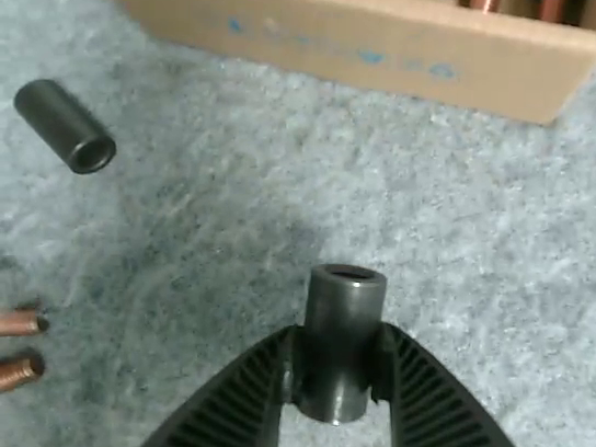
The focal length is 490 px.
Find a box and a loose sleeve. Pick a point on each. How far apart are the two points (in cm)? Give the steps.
Box: pixel (362, 39), depth ≈ 14.6 cm
Loose sleeve: pixel (66, 126), depth ≈ 17.5 cm
Gap across the image ≈ 10.6 cm
Depth gap = 17.5 - 14.6 = 2.9 cm
Straight-line distance = √(gap across the image² + depth gap²) = √(10.6² + 2.9²) = 11.0 cm
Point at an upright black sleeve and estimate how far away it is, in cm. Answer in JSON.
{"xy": [345, 296], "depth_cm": 11.5}
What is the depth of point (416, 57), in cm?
14.7
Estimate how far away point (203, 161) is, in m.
0.182
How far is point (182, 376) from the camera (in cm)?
17.3
